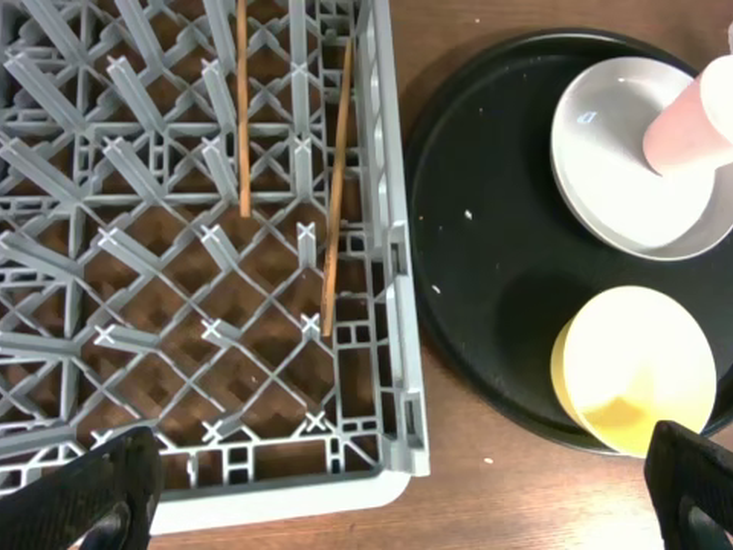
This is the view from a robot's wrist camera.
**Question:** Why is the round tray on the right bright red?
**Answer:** The round tray is actually black, not red.

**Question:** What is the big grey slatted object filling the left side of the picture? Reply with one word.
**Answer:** Rack

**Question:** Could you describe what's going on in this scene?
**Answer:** A grey plastic dish rack with two thin wooden sticks in it sits on a wooden surface. Beside it is a round tray holding a pale round dish, a pink cup and a yellow cup-like container. Dark gripper fingers show at the bottom corners.

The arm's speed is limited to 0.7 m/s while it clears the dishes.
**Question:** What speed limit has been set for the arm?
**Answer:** The arm's speed limit is 0.7 m/s.

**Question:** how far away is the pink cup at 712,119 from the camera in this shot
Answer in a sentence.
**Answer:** I'd say 33.8 centimeters.

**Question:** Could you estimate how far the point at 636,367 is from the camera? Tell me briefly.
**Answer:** Roughly 37.8 centimeters from the viewpoint.

